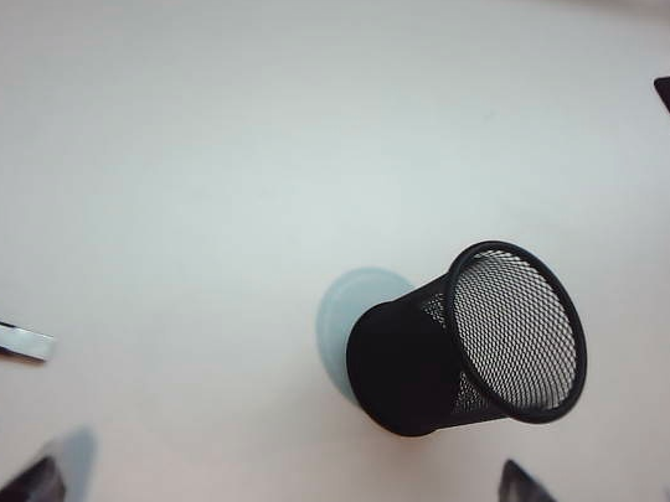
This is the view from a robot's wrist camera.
<question>What distance separates pixel (204, 243) from the camera, in cm?</question>
<answer>Close to 32 centimetres.</answer>
<question>Camera-to-pixel (429, 484) range, in cm?</question>
<answer>I'd say 33 centimetres.</answer>
<question>Depth reading at pixel (566, 450), in cm?</question>
<answer>Looks like 39 centimetres.</answer>
<question>Compute the norm of the vector from pixel (434, 55) to pixel (429, 484). Answer in cm.</question>
<answer>Roughly 35 centimetres.</answer>
<question>Estimate the distance that separates pixel (566, 450) and pixel (231, 339). Answer in cm.</question>
<answer>My estimate is 25 centimetres.</answer>
<question>Out of pixel (362, 170) and pixel (231, 339), which is closer in?</question>
<answer>Pixel (231, 339) is closer.</answer>
<question>Along the viewing direction, how far away is pixel (597, 317), in cm?</question>
<answer>46 centimetres.</answer>
